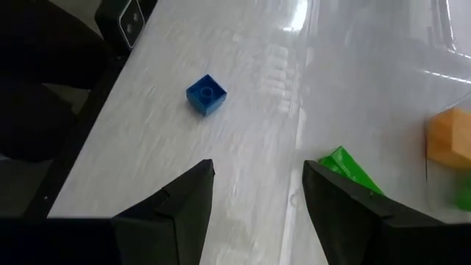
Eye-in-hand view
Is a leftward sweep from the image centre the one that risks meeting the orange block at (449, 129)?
no
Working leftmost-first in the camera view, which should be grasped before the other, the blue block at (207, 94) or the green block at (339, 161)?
the blue block
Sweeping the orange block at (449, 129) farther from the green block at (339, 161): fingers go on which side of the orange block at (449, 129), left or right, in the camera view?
left
